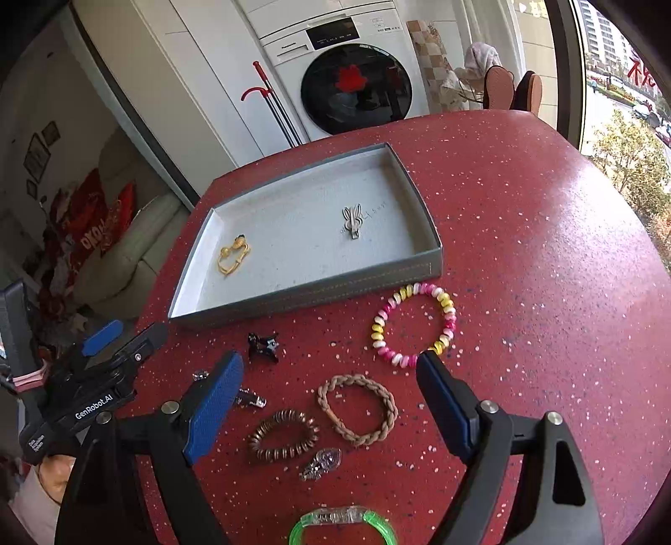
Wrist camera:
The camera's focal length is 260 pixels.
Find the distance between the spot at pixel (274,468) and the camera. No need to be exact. 16 cm.
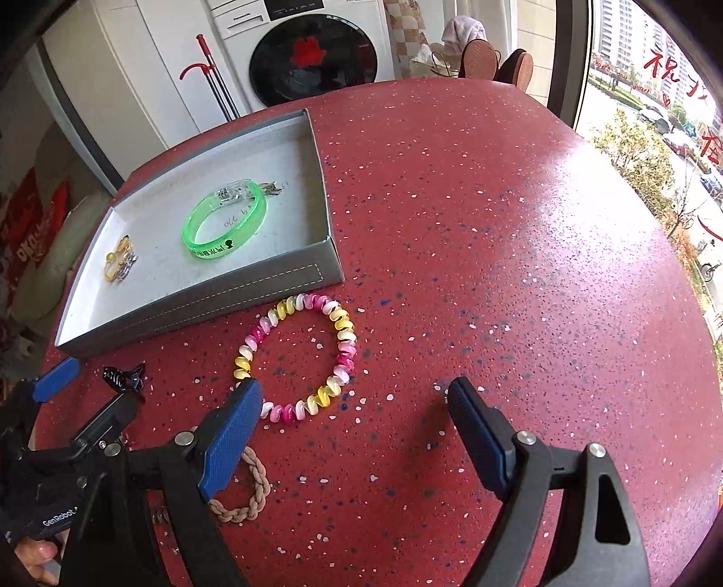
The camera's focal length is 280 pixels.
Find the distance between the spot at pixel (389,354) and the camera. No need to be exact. 14 cm.
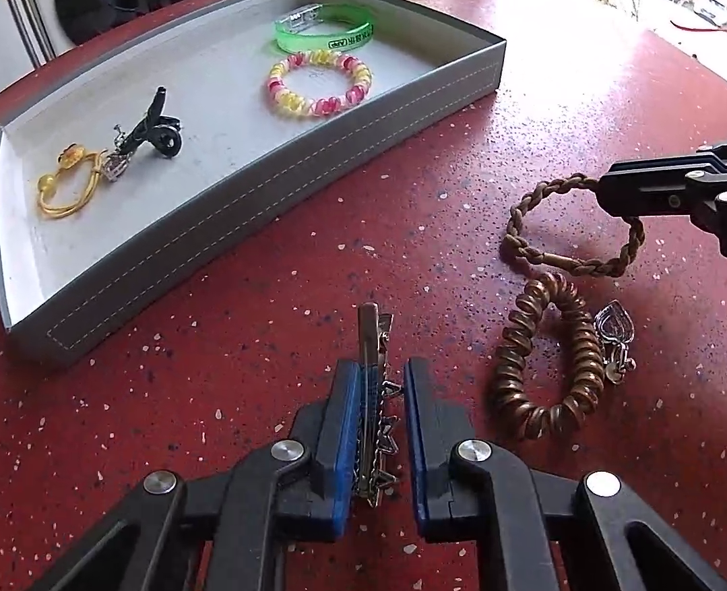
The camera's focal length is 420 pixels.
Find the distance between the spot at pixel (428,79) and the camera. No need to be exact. 18 cm.
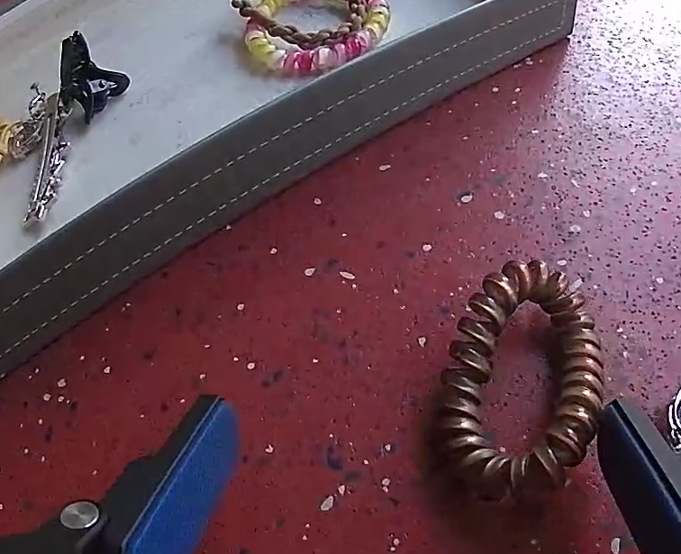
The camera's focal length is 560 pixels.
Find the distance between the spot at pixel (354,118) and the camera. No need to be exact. 18 cm.
